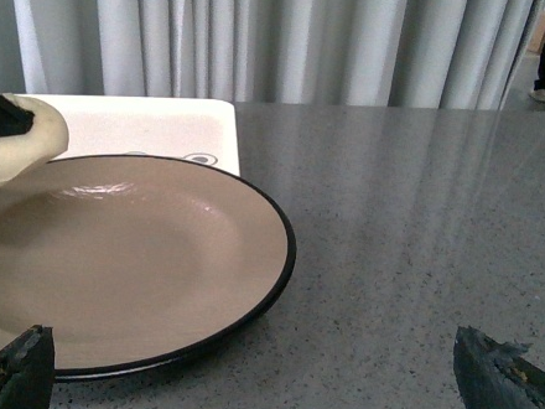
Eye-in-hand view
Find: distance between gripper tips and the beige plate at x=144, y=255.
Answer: It's 22.9 cm.
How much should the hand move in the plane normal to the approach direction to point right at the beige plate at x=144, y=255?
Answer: Shift 4.8 cm left and 10.7 cm down.
